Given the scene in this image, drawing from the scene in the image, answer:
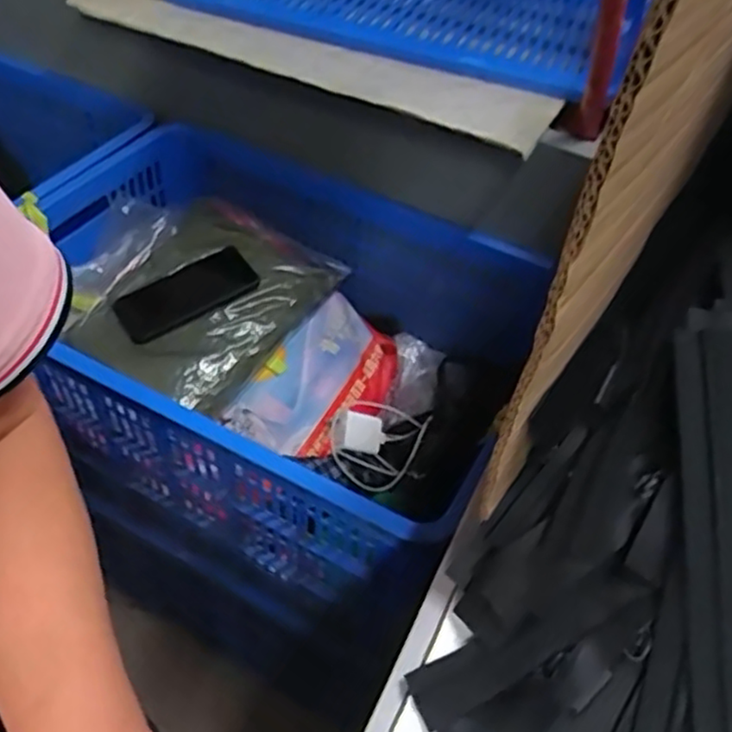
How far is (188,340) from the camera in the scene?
81.7 cm

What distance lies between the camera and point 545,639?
0.329 meters

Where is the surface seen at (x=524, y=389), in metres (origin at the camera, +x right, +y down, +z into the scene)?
(0.067, 0.010, 0.292)

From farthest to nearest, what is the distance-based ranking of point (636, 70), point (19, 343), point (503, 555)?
point (503, 555), point (19, 343), point (636, 70)

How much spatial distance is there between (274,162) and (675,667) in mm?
789

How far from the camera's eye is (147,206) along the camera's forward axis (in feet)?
3.060

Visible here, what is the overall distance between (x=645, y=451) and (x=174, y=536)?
0.628 meters

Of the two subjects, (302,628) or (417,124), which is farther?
(302,628)

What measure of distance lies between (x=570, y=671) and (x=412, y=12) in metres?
0.813

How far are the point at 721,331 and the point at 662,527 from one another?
101 millimetres

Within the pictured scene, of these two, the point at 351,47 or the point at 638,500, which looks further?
the point at 351,47

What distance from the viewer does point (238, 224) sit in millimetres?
933

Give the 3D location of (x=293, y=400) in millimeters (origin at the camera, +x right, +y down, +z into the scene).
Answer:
(-90, 42, 852)

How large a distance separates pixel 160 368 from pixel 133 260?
175mm

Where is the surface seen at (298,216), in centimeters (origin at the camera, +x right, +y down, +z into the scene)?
(-9.0, -20.0, 92.1)

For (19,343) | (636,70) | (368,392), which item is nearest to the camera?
(636,70)

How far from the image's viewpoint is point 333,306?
3.058ft

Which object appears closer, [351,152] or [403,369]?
[351,152]

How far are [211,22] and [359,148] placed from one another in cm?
23.4

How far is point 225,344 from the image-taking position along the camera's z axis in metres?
0.828

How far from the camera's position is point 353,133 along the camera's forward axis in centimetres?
81.5

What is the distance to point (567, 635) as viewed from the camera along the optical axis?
0.325 meters

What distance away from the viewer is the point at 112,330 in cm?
82.9
